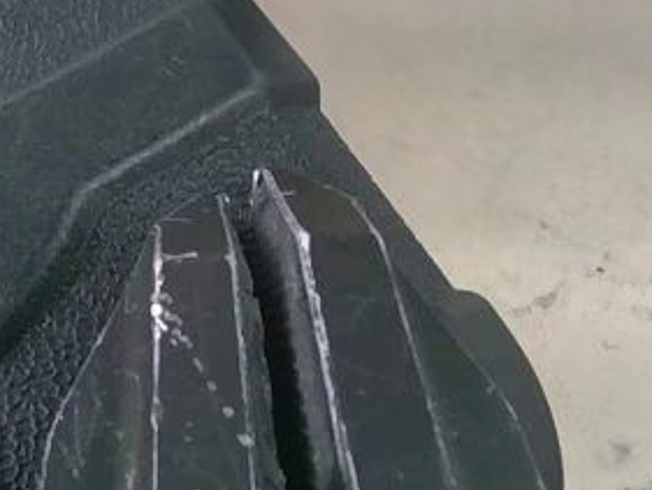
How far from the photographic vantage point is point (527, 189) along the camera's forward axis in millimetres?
161

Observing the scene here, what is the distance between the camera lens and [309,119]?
0.352 feet

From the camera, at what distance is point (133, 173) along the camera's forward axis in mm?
96

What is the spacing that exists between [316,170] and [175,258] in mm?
28

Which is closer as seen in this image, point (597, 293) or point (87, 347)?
point (87, 347)

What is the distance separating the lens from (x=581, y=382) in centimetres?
14.8

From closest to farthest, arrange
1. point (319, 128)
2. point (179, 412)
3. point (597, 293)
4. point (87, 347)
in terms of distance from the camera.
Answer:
point (179, 412) → point (87, 347) → point (319, 128) → point (597, 293)

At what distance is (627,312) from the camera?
6.05 inches

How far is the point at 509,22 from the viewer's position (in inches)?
6.89

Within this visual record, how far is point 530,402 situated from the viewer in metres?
0.108

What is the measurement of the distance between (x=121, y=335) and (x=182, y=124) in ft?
0.111

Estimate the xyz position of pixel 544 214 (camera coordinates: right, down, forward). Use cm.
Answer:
(3.5, -0.5, 15.9)

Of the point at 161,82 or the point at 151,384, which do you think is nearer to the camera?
the point at 151,384

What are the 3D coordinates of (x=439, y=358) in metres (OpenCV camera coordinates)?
(0.008, 0.008, 0.072)

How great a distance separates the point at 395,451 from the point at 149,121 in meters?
0.051

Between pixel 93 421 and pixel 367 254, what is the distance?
0.093ft

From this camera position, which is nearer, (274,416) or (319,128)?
(274,416)

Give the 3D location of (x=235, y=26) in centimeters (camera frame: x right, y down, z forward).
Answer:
(-1.1, -2.6, 10.8)

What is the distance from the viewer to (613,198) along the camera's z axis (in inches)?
6.40

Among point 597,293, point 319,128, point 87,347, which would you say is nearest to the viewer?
point 87,347

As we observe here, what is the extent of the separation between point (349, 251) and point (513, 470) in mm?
23

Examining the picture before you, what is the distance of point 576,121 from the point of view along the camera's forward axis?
0.552 feet
